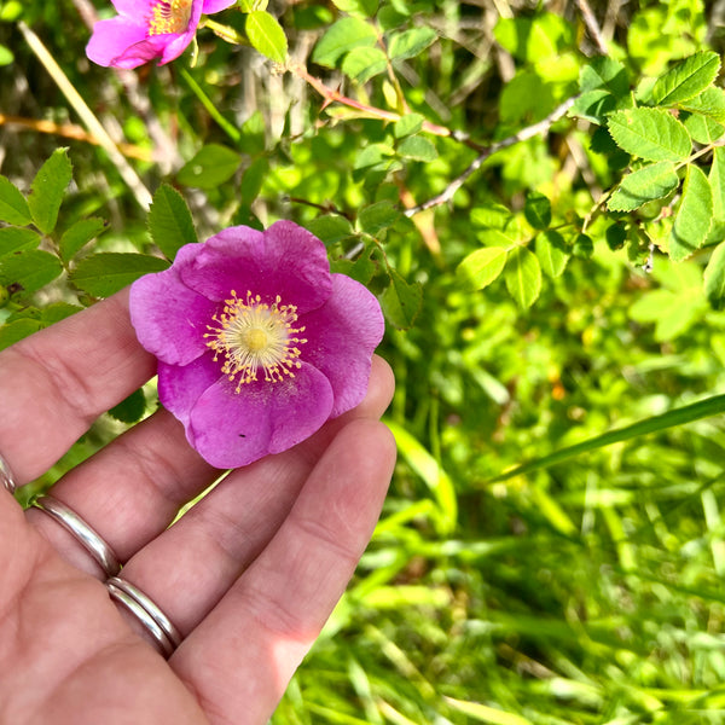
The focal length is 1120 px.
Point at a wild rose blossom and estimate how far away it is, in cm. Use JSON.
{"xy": [256, 340], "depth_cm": 24.4}
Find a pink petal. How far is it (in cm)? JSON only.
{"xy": [262, 266], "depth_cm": 23.0}
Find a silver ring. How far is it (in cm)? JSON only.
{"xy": [80, 533], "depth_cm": 24.0}
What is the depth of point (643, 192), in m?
0.211
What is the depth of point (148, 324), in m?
0.223
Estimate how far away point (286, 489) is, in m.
0.243
